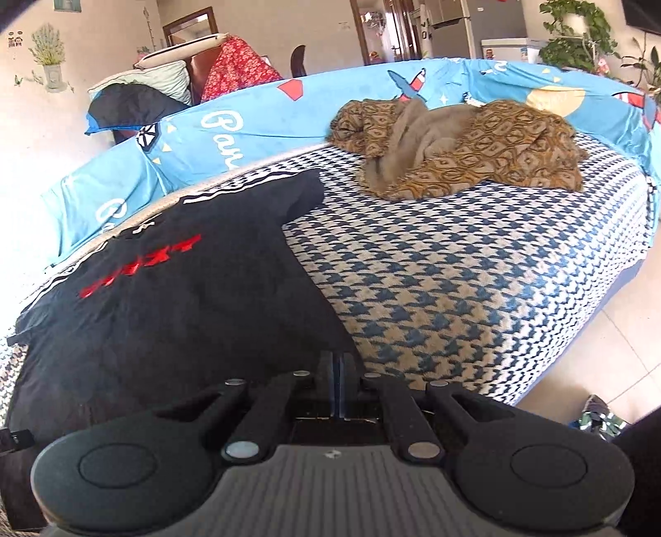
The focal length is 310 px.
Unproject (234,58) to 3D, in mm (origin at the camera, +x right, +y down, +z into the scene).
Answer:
(-429, -1012, 1032)

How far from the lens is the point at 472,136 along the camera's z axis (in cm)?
39.6

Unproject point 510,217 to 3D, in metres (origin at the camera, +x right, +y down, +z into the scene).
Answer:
(0.192, -0.075, 0.285)

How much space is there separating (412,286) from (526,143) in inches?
10.95

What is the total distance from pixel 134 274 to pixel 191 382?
23.2cm

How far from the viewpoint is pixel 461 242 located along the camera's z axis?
0.266 meters

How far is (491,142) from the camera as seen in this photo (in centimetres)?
36.1

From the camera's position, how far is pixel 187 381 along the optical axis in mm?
208

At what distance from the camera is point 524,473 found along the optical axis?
43mm

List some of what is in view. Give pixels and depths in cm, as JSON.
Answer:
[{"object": "black T-shirt", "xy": [185, 297], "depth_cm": 28.9}]

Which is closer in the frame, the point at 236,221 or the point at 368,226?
the point at 368,226

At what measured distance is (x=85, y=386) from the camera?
0.705 feet

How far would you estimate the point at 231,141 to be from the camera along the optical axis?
1.825 feet

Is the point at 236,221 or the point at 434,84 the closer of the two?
the point at 236,221

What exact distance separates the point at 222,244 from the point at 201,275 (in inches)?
2.26

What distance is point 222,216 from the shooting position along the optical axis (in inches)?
16.29

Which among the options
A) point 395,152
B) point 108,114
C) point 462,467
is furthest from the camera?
point 108,114

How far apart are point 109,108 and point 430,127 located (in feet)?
4.358
